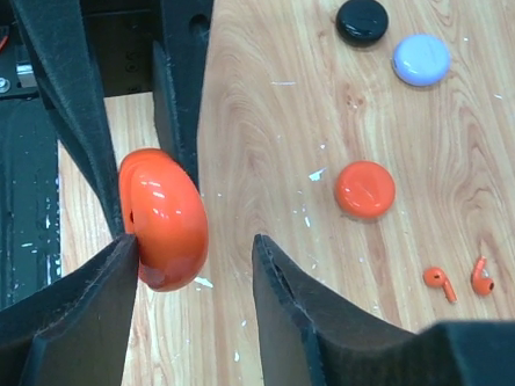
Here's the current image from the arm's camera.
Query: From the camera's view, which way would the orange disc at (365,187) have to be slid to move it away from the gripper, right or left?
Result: right
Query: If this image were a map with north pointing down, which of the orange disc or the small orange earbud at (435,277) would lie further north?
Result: the small orange earbud
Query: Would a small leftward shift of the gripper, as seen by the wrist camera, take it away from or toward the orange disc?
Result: away from
